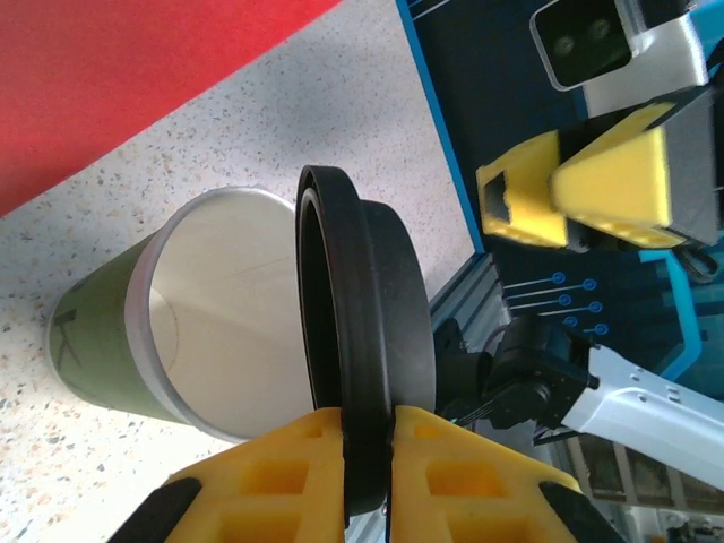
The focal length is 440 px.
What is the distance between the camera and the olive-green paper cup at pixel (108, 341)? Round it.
14 cm
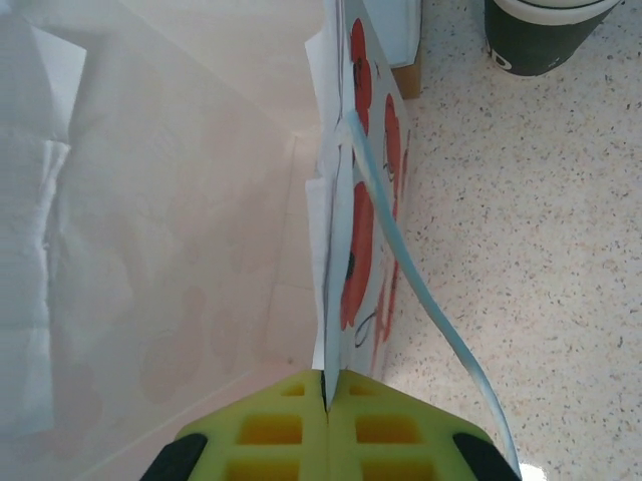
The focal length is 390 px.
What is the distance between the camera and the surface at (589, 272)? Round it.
29 cm
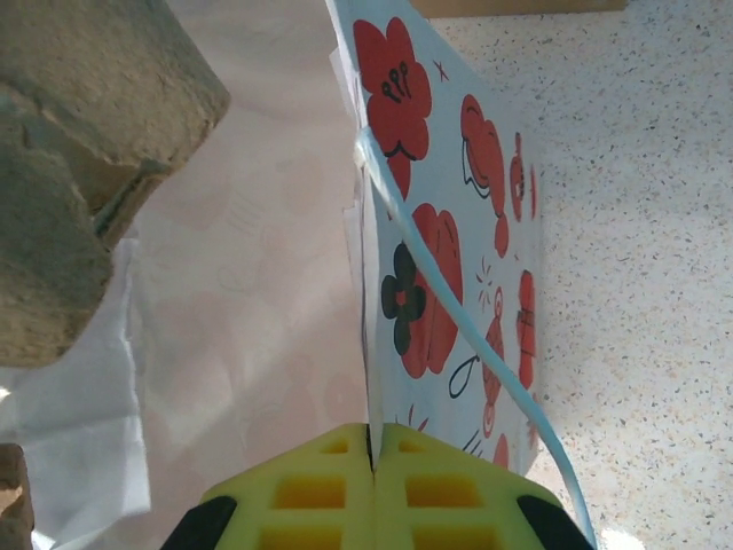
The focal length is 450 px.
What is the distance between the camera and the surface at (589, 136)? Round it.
33 cm
